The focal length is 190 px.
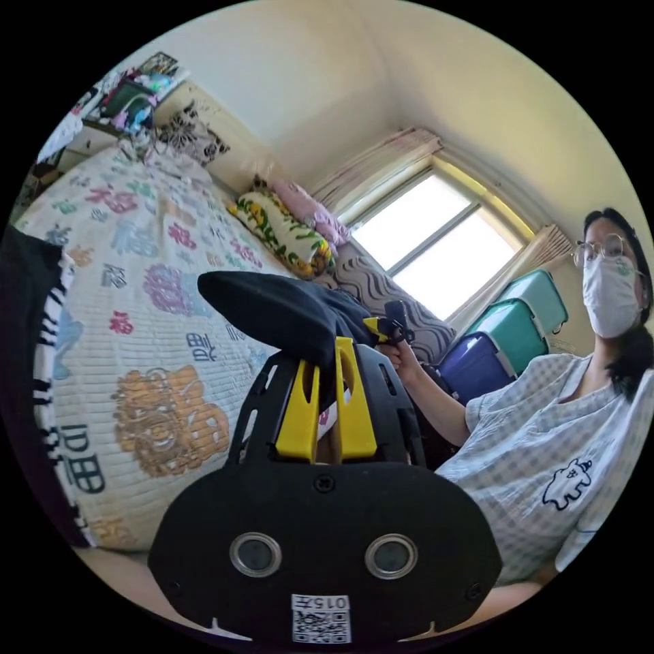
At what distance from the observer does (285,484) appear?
0.151 feet

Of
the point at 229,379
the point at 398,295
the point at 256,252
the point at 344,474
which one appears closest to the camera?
the point at 344,474

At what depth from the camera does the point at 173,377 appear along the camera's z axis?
0.338 m

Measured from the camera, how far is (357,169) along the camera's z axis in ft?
7.542

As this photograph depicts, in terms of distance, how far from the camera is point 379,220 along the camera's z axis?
2.610 metres

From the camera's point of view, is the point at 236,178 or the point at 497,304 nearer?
the point at 497,304

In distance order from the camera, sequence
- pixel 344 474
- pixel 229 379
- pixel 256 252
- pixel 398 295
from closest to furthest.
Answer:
pixel 344 474 < pixel 229 379 < pixel 256 252 < pixel 398 295

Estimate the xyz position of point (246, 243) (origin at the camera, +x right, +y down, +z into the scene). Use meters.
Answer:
(-0.657, -0.700, 1.310)

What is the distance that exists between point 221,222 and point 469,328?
7.739ft

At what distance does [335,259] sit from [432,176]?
2429 mm

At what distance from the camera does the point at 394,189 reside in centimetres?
249.8

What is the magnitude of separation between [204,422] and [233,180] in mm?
2944

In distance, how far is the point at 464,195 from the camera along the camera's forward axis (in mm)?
2097

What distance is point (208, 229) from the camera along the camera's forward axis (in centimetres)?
91.5

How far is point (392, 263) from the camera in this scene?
2.504 metres

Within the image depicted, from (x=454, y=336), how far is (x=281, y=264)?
1.833 meters

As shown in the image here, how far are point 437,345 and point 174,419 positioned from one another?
1.851 meters

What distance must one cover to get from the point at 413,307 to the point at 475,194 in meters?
2.470

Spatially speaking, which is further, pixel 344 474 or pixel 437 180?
pixel 437 180

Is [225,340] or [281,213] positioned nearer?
[225,340]

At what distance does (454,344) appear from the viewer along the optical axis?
1.600 meters

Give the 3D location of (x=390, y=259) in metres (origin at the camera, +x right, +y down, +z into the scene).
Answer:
(0.840, -1.043, 2.520)

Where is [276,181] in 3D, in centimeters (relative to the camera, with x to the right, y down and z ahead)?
(-70.5, -199.2, 198.2)
